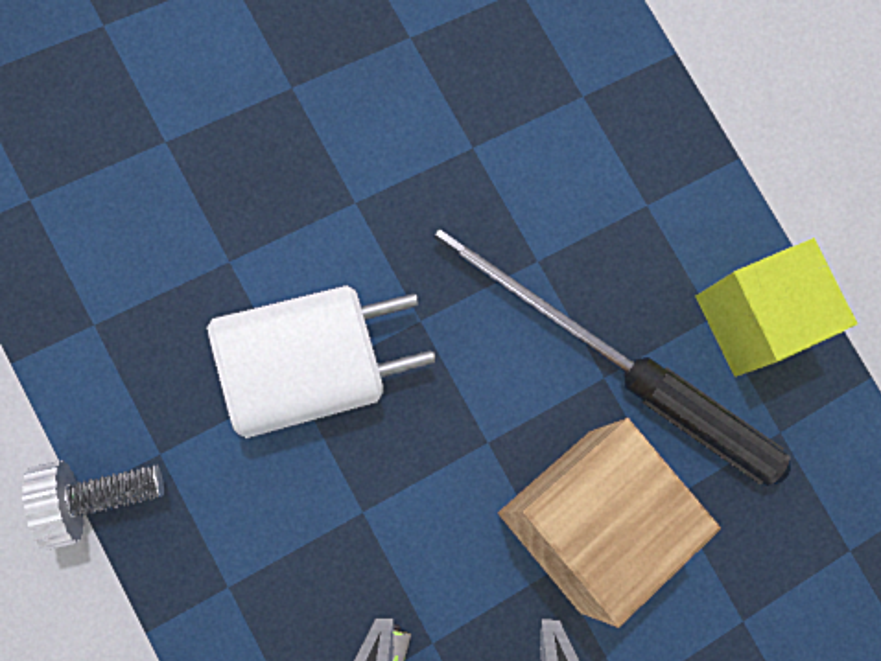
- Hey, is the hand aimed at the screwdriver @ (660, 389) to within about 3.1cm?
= no
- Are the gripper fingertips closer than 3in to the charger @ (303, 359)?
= no
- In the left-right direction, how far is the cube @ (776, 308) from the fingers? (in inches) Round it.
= 4 to the right
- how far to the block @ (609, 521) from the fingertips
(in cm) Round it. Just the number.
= 9
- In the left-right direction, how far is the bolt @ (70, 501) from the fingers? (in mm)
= 112 to the left
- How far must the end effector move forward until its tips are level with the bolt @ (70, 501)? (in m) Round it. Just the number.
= 0.09
